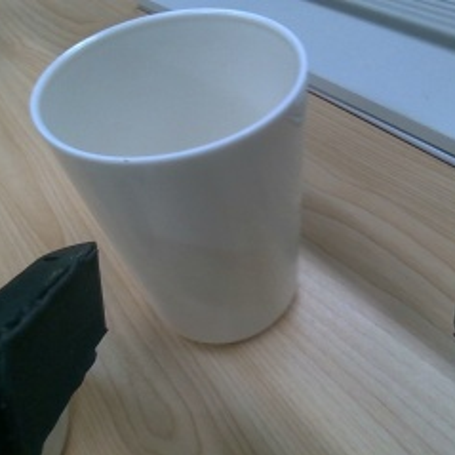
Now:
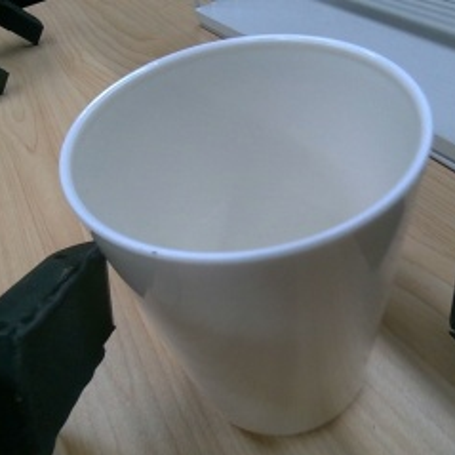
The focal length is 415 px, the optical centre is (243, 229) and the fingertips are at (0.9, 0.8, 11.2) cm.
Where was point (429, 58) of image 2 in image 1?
[339, 26]
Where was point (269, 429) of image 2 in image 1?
[225, 337]
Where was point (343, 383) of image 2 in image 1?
[279, 288]
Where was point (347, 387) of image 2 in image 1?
[283, 291]
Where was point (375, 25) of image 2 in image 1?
[292, 0]
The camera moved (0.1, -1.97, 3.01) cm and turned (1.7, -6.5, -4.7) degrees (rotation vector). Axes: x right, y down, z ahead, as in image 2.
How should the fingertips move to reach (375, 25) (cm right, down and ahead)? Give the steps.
Same point in image 1: (292, 0)
Lens distortion: small, but there's too little parallax to triangulate reliably
Depth ≈ 29.0 cm
Right of the camera ≈ 9.3 cm
Down from the camera ≈ -14.4 cm
Offset = (right, down, depth) - fingertips = (9.3, -14.4, 29.0) - (0.9, 0.8, 11.2) = (8.4, -15.2, 17.8) cm
Between the fingers? no
